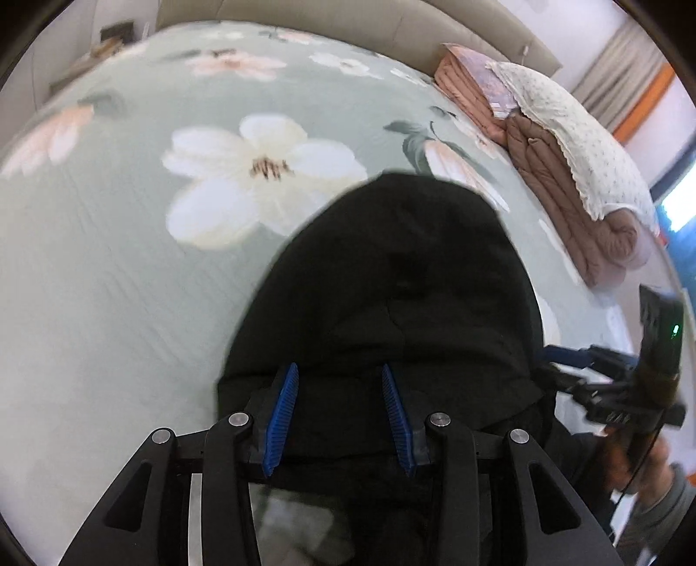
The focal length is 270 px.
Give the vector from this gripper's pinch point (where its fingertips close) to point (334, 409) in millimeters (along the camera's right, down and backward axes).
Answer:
(-2, 14, 21)

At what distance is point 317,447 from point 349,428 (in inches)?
0.63

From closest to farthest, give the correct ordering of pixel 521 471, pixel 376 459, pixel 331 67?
pixel 521 471 → pixel 376 459 → pixel 331 67

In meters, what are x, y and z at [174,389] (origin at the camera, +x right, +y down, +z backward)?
(-0.078, 0.044, -0.104)

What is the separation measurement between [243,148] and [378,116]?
0.242 meters

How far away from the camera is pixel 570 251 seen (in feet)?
1.494

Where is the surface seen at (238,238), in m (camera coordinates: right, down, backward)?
(-0.063, -0.036, -0.155)

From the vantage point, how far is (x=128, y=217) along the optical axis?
0.130 meters

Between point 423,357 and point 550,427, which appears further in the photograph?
point 550,427

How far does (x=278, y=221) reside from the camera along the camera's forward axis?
0.173 meters

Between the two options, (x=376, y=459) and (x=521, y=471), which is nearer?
(x=521, y=471)

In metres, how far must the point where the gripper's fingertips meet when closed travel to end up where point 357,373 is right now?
0.013

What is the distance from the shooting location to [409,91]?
1.744 feet

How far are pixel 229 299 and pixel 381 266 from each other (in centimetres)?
8.2

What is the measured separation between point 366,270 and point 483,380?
0.273ft

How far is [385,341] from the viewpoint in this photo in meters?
0.122

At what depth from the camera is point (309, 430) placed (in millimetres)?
104

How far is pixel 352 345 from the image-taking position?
12.1 cm

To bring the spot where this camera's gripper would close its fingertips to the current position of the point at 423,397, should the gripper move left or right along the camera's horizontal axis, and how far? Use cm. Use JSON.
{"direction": "right", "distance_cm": 2.9}

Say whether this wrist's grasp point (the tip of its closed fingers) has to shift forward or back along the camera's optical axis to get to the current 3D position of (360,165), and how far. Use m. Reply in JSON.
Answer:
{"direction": "forward", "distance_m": 0.113}

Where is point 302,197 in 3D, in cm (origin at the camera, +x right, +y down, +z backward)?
(-2.8, -7.4, -19.2)

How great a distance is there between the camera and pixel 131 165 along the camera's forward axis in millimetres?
147

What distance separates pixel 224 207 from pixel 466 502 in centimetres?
19.2

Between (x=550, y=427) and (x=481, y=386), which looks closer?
(x=481, y=386)

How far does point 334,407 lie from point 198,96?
0.346 meters

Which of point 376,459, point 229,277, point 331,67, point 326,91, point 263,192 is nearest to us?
point 376,459

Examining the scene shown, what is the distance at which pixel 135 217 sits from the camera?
13.3cm
